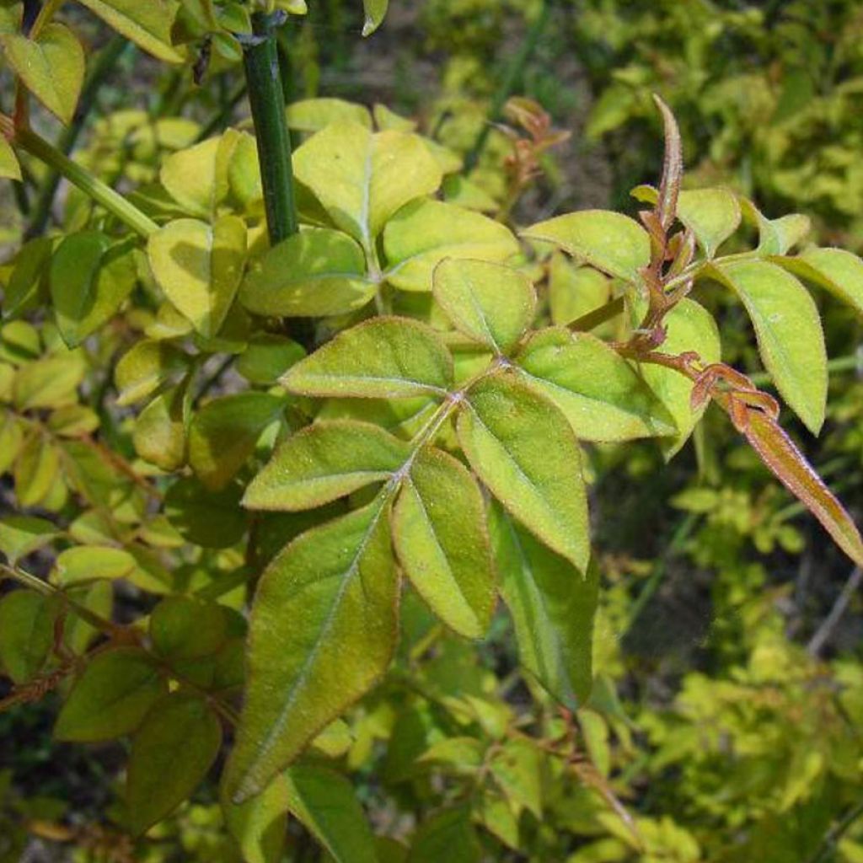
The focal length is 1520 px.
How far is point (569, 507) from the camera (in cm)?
19.2
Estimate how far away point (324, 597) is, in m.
0.188
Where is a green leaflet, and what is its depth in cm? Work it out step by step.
Location: (314, 640)
Opposite edges: (242, 801), (379, 501)
Size in the image = √((379 - 242)² + (801 - 501)²) = 330 px
Actual size ≈ 4.0 cm
Distance from the camera = focal length × actual size / size in the image = 1520 × 4.0 / 330 = 18.4 cm
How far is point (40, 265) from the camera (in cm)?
25.1
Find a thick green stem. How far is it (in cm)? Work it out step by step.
Location: (270, 126)
Opposite edges: (258, 12), (282, 238)
Size in the image = √((282 - 258)² + (238 - 12)²) = 227 px
Actual size ≈ 3.3 cm
Distance from the camera = focal length × actual size / size in the image = 1520 × 3.3 / 227 = 22.1 cm
